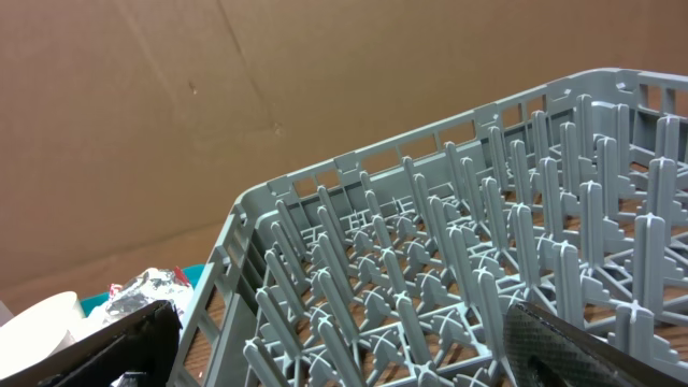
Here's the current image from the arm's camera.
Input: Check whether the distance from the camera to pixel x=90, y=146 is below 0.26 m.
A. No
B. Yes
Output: A
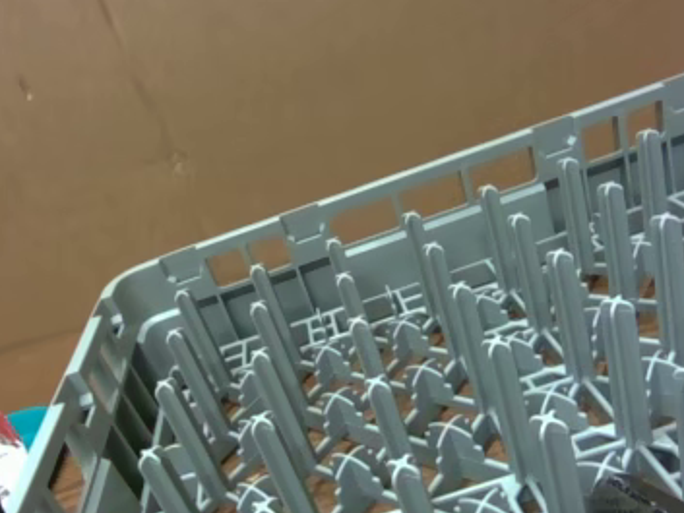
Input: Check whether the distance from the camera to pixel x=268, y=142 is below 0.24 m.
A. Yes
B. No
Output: B
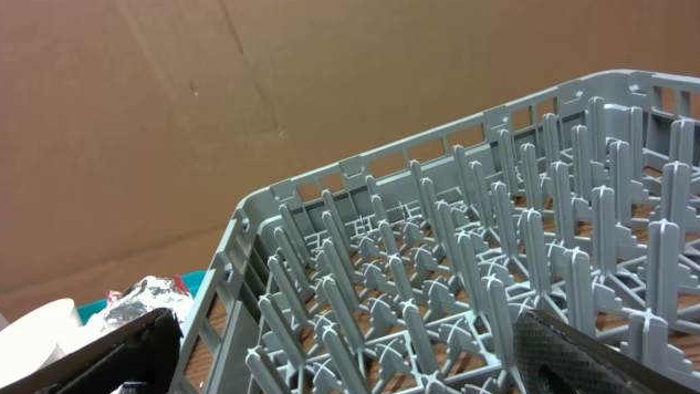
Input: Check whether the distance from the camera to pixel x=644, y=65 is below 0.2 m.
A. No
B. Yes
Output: A
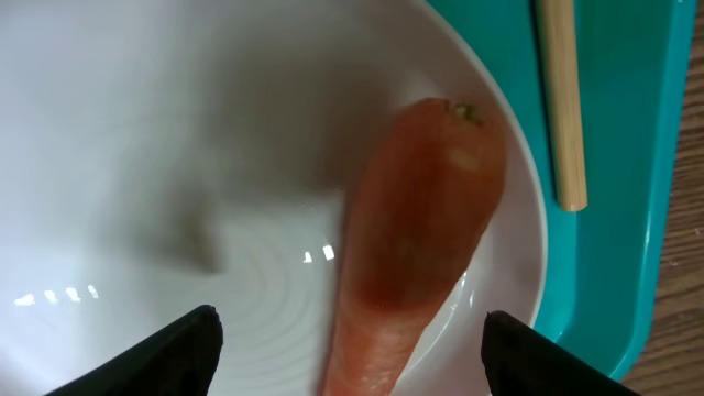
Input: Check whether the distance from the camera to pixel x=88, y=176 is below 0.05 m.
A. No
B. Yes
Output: A
